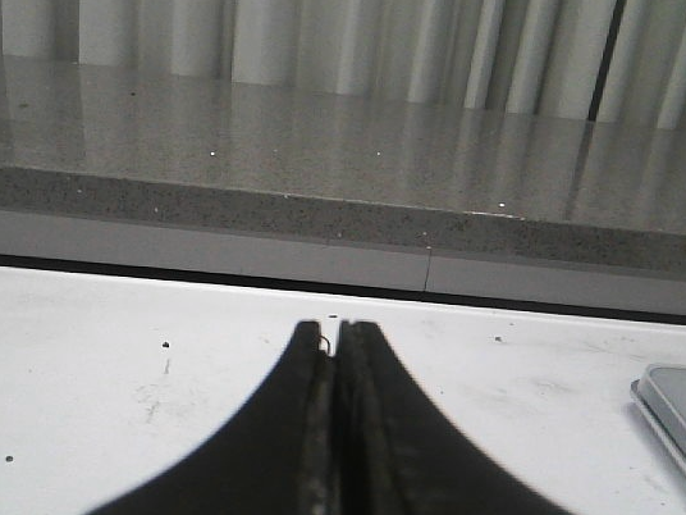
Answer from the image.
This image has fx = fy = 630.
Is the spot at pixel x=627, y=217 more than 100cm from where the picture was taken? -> Nope.
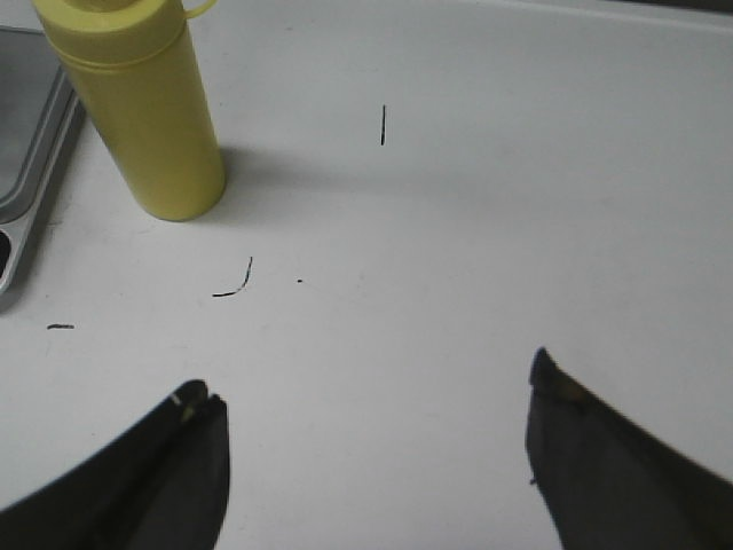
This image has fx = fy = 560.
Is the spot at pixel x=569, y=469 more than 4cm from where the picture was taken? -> Yep.
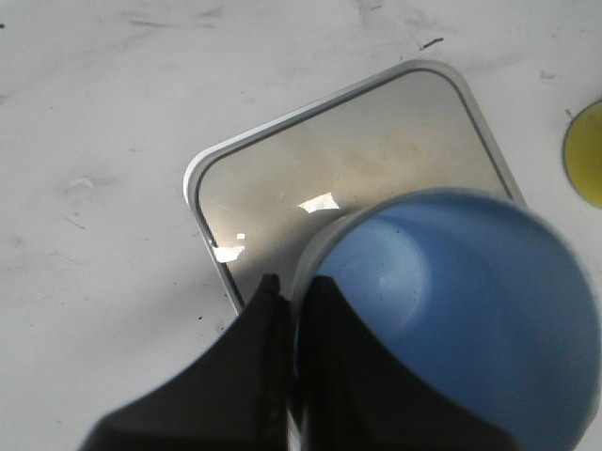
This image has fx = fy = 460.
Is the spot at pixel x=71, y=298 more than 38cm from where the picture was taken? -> Nope.
